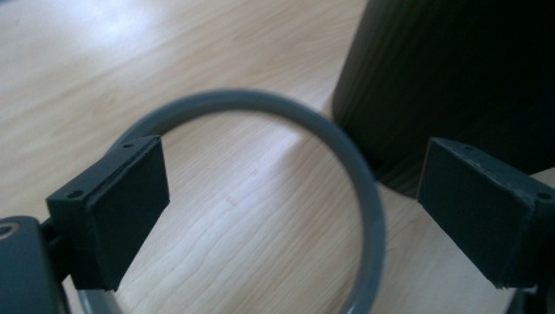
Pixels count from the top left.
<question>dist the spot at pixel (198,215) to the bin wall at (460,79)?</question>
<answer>Estimated: 21.6 cm.</answer>
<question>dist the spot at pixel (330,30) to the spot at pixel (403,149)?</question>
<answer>Estimated: 22.8 cm.</answer>
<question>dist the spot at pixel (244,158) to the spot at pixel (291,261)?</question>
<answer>Estimated: 10.4 cm.</answer>
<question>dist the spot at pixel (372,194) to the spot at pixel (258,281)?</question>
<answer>Estimated: 12.6 cm.</answer>
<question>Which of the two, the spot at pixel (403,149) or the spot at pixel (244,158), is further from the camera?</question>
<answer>Probably the spot at pixel (244,158).</answer>
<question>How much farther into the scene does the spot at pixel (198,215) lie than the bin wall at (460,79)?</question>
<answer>8.7 cm more distance.</answer>
